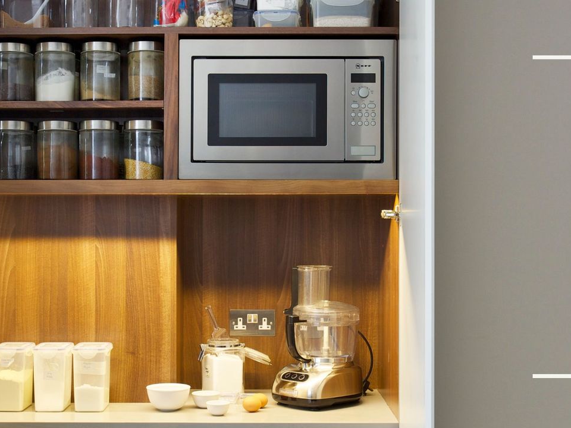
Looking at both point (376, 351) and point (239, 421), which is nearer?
point (239, 421)

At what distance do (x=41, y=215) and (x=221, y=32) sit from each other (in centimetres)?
76

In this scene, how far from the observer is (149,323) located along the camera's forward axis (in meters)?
1.76

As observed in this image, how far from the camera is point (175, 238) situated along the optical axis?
176 centimetres

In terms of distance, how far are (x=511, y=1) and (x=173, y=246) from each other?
1.19m

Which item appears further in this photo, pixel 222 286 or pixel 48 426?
pixel 222 286

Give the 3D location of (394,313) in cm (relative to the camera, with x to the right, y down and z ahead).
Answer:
(29, 27, 165)

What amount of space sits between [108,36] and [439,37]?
3.24 ft

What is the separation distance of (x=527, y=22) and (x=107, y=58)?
3.95ft

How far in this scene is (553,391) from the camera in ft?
6.30

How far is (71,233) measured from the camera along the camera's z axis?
1777 mm

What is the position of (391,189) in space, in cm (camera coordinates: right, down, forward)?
(28, -7, 165)

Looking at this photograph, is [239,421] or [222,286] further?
[222,286]

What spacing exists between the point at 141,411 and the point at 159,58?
3.20 ft

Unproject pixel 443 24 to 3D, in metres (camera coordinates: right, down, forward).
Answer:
(0.48, -0.57, 1.86)

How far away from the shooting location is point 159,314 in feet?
5.76

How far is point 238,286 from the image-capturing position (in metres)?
1.93

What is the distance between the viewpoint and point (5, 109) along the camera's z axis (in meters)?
1.63

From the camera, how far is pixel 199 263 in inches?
75.7

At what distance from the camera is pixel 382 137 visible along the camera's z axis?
5.46 ft

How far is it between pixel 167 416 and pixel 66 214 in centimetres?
66
